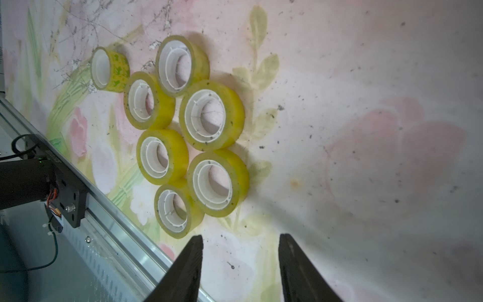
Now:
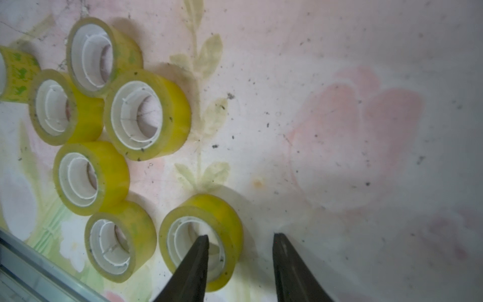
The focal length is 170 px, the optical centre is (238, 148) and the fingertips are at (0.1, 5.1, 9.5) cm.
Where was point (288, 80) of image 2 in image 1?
[334, 100]
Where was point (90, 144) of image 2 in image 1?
[163, 131]
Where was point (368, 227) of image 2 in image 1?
[391, 237]
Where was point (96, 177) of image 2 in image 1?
[167, 157]
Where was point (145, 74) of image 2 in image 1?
[215, 84]
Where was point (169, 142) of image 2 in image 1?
[228, 140]
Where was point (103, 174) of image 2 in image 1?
[173, 156]
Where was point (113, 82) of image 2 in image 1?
[188, 87]
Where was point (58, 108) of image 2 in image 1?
[141, 100]
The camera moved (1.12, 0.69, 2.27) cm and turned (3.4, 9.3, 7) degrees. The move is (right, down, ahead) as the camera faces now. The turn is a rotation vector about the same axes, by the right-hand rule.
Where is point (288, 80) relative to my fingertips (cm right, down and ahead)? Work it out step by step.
In image 1: (334, 100)
Lens distortion: small
Without the rotation = (334, 100) rotated by (-3.4, -9.3, -7) degrees = (294, 105)
Parallax in y = 105 - 80 = 25 px
Pixels from centre = 105 - 148 = -43 px
Depth = (focal length * move down - pixels from centre * move ahead) / parallax = (170 * 0.69 - (-43) * 2.27) / 25 = (117.3 - (-97.61)) / 25 = 214.91 / 25 = 8.6 cm
Right of the camera ≈ 2.5 cm
Down from the camera ≈ -3.2 cm
Offset = (right, down, depth) - fingertips = (2.5, -3.2, 8.6) - (0.1, 5.1, 9.5) = (2.4, -8.3, -0.9) cm
Between the fingers? no
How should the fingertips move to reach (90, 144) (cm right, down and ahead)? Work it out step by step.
In image 1: (163, 131)
Lens distortion: small
Without the rotation = (163, 131) rotated by (-3.4, -9.3, -7) degrees = (126, 152)
Parallax in x = 126 - 90 = 36 px
Pixels from centre = 126 - 238 = -112 px
Depth = (focal length * move right - pixels from centre * move ahead) / parallax = (170 * 1.12 - (-112) * 2.27) / 36 = (190.4 - (-254.24)) / 36 = 444.64 / 36 = 12.4 cm
Right of the camera = (x - centre x) * depth / focal length = (90 - 238) * 12.4 / 170 = -10.8 cm
Down from the camera = (y - centre y) * depth / focal length = (144 - 148) * 12.4 / 170 = -0.3 cm
Offset = (right, down, depth) - fingertips = (-10.8, -0.3, 12.4) - (0.1, 5.1, 9.5) = (-10.9, -5.4, 2.9) cm
Between the fingers? no
